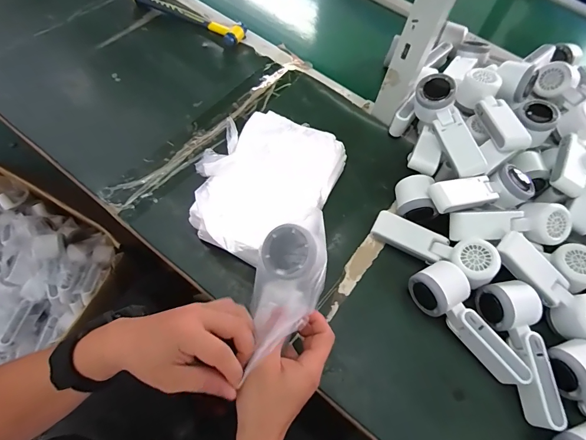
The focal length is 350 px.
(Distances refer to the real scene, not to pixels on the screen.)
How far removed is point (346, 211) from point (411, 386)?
0.816 feet

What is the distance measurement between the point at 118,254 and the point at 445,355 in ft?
2.253

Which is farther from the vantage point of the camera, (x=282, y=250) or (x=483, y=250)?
(x=483, y=250)

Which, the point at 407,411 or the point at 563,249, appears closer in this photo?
the point at 407,411

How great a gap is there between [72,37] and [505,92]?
78.8 cm

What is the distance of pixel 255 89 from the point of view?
2.030 feet

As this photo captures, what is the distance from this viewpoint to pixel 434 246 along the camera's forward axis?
478 millimetres

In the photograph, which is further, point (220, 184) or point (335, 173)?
point (335, 173)

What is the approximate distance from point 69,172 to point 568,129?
0.777 metres

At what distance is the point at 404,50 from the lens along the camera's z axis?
0.490 meters

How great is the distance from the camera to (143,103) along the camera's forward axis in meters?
0.594

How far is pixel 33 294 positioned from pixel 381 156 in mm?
793

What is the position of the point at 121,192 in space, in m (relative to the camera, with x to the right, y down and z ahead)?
(-0.251, -0.040, 0.508)

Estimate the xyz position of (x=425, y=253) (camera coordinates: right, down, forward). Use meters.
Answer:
(0.182, 0.046, 0.475)

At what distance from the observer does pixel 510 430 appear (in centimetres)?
41.0

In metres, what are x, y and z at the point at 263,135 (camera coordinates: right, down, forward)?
(-0.042, -0.122, 0.499)

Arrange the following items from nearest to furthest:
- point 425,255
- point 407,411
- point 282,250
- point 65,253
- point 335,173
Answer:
point 282,250 → point 407,411 → point 425,255 → point 335,173 → point 65,253

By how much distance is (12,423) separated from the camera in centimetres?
34.4

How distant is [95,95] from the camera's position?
0.600m

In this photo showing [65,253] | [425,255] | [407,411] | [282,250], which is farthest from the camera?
[65,253]

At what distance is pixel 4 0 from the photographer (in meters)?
0.692

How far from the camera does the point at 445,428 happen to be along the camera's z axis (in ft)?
1.333

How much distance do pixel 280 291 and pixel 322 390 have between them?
5.62 inches
